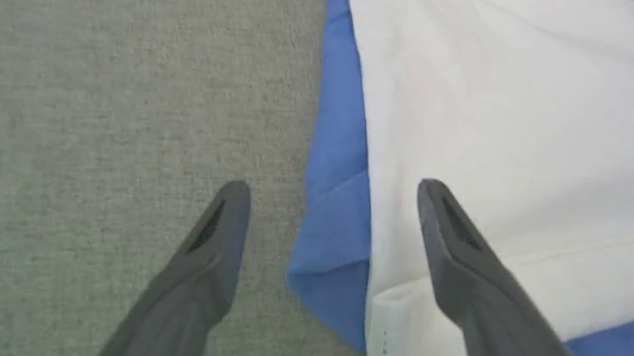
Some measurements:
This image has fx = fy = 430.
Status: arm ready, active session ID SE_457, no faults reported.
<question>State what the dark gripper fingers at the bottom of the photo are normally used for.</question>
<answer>They are used for grasping and holding objects.</answer>
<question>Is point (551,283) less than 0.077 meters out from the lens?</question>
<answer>no</answer>
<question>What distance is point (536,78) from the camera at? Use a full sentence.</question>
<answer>Point (536,78) is at a depth of 0.183 meters.</answer>
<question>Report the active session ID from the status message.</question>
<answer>The active session ID is SE_457.</answer>
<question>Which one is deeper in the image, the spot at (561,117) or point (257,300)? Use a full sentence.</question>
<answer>Between point (257,300) and the spot at (561,117), the greater distance from the camera belongs to the spot at (561,117).</answer>
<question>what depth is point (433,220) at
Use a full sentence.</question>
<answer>By my estimate, point (433,220) is 0.086 meters from the camera.</answer>
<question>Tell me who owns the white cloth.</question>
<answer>Can't tell from the photo.</answer>
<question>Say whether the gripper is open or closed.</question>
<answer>It is open.</answer>
